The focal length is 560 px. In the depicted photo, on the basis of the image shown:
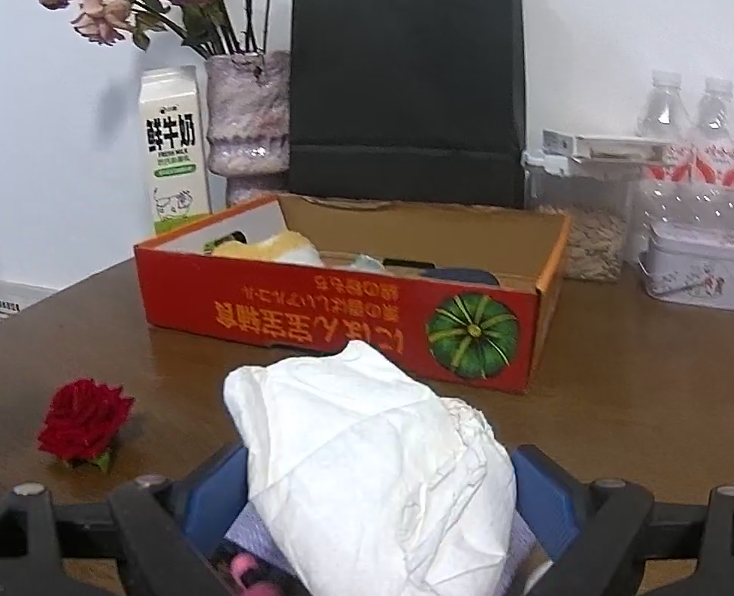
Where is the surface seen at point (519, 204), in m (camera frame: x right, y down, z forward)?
(0.151, -0.094, 0.539)

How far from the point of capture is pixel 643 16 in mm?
516

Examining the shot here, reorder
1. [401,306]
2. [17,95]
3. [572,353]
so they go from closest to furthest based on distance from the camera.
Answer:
[401,306] → [572,353] → [17,95]

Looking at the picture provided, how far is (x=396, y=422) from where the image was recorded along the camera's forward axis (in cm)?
14.1

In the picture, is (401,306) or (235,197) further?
(235,197)

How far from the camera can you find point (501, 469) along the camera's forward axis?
12.8cm

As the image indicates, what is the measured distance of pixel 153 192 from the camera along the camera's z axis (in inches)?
24.98

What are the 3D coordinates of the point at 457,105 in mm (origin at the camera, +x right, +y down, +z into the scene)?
(89, -192, 528)

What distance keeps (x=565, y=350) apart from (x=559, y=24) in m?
0.396

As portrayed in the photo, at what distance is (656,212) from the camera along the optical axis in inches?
20.88

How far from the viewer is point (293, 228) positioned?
2.078 feet

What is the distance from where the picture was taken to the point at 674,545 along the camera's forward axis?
0.260ft

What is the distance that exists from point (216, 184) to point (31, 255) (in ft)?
2.040

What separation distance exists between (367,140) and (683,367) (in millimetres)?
385

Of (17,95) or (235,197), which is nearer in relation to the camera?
(235,197)

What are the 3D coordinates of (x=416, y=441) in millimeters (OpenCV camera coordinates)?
(12, 36, 135)

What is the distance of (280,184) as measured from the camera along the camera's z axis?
2.158 ft

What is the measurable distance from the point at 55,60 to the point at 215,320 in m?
0.779

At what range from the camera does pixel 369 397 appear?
0.154m

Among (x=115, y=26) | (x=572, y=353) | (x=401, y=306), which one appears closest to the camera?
(x=401, y=306)

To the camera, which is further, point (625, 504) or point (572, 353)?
point (572, 353)

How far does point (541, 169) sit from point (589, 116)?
140mm

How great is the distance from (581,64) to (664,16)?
0.387 ft
